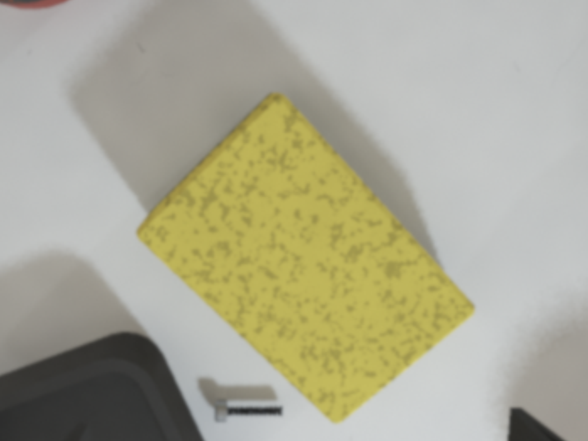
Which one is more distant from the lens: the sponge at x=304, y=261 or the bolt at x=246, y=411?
The bolt
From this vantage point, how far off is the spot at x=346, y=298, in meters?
0.21 m
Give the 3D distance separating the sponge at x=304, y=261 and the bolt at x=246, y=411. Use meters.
0.08 m
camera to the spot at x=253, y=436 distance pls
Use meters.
0.26 m
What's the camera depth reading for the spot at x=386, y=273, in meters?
0.21 m
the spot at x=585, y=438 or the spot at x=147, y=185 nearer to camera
The spot at x=147, y=185
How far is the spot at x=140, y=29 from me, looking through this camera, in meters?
0.21 m
